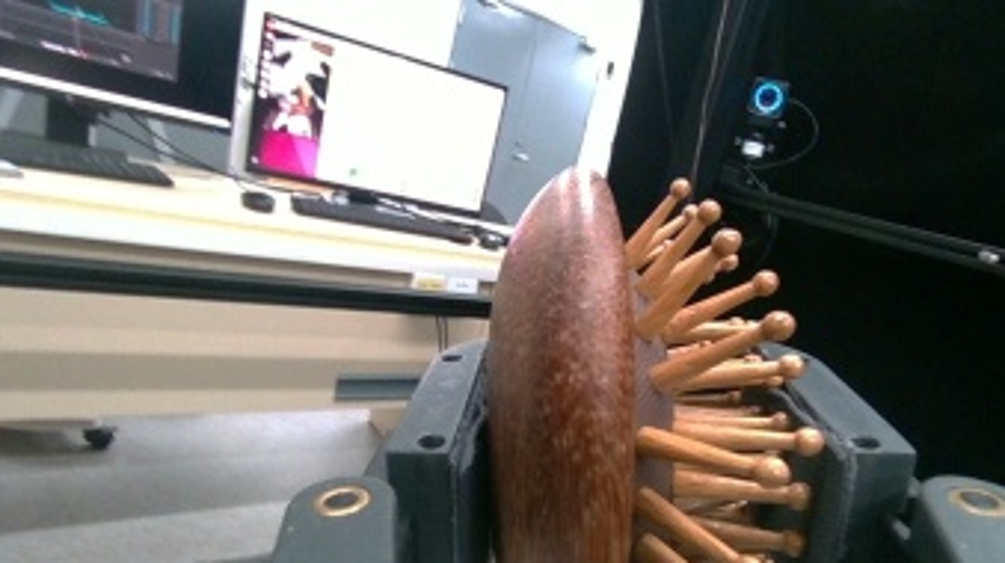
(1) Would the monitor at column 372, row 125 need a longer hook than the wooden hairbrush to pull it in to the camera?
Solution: yes
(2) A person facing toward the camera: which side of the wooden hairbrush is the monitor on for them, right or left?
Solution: right
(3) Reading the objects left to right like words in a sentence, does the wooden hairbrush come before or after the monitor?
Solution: after
